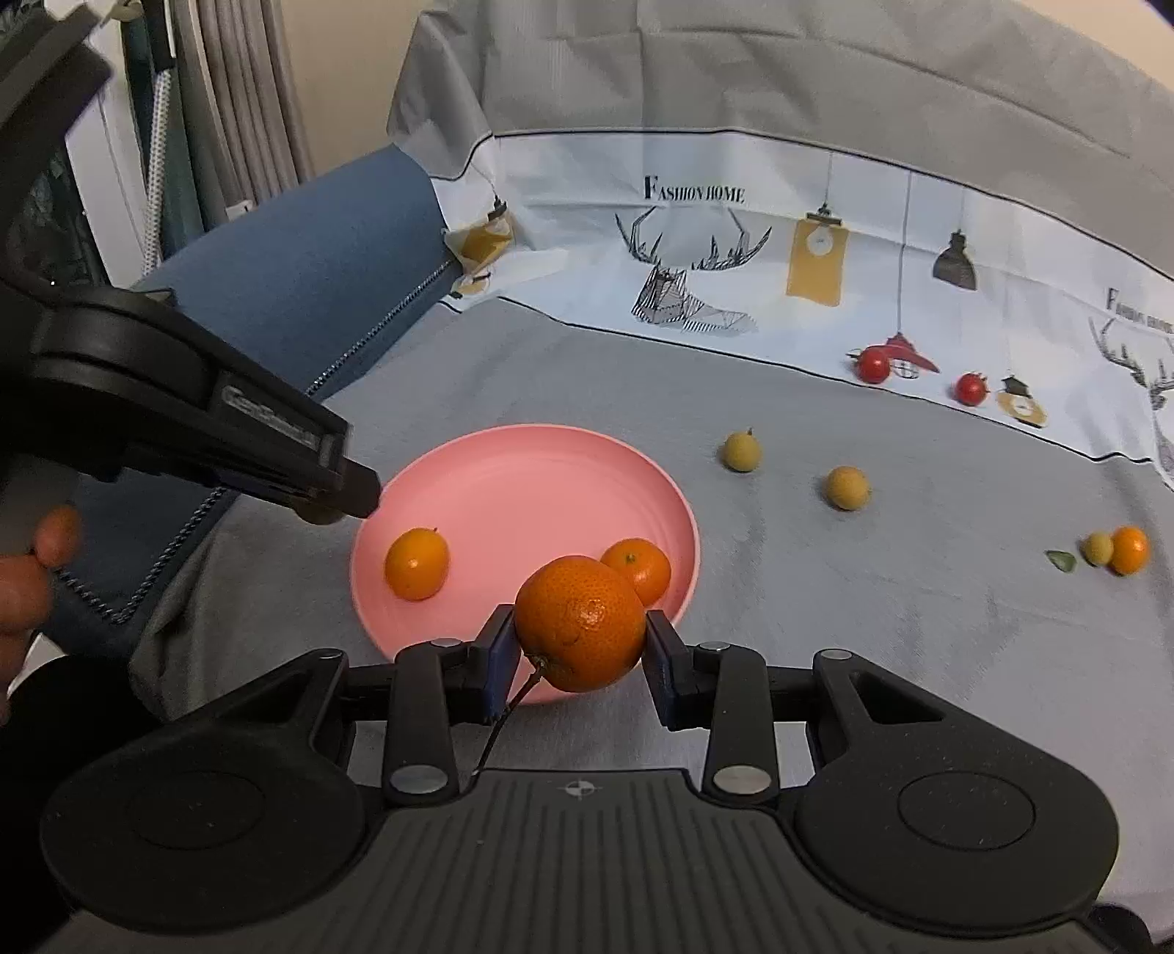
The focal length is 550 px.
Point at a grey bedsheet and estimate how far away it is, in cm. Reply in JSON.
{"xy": [935, 581], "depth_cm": 29.7}
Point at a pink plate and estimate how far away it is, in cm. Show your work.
Location: (515, 498)
Opposite edges: (352, 554), (691, 512)
Apparent size = √((691 - 352)² + (554 - 512)²) = 342 px
True size ≈ 20.2 cm
Depth = focal length × true size / apparent size = 550 × 20.2 / 342 = 32.5 cm
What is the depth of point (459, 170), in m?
0.537
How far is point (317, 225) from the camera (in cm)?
41.1
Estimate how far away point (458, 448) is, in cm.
36.5
